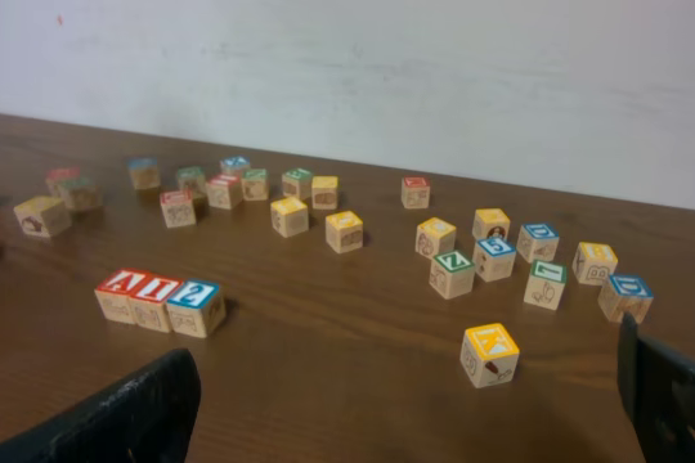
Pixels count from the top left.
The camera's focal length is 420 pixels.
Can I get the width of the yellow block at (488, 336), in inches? 1.1 in
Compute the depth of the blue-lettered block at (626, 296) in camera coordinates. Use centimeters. 35.3 cm
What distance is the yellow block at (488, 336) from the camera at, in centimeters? 30.3 cm
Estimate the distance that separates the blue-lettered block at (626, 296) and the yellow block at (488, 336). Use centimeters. 13.9 cm
